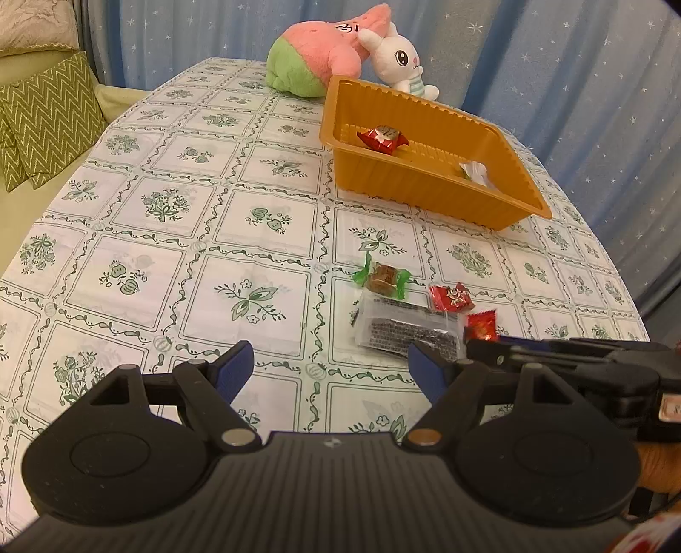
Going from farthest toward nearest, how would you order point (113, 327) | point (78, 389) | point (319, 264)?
point (319, 264) > point (113, 327) > point (78, 389)

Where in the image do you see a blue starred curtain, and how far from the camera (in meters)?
(575, 85), 0.589 meters

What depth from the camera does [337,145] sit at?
0.26 meters

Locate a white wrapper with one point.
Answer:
(475, 172)

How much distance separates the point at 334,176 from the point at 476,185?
0.15 metres

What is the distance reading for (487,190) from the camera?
28.4 cm

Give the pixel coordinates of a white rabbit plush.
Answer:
[400, 55]

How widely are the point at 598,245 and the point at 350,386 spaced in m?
0.54

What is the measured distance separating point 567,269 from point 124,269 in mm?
501

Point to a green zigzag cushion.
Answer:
(47, 119)

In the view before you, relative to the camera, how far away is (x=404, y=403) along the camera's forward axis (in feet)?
0.64

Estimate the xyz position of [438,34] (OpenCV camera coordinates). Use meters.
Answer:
(0.261, -0.578, 0.591)

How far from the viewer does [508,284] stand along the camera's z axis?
0.968 ft

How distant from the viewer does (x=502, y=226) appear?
13.54 inches

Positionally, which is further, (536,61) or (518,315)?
(536,61)

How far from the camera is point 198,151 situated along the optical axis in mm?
323

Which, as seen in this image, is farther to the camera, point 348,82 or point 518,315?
point 348,82

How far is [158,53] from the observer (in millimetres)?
809

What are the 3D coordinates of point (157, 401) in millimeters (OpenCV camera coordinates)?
(-54, 41, 81)

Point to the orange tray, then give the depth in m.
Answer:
[426, 187], 0.304 m

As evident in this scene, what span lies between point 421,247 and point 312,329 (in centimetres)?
14.3

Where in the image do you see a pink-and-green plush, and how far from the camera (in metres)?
[315,55], 0.402 metres

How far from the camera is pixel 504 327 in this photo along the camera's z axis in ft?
0.84
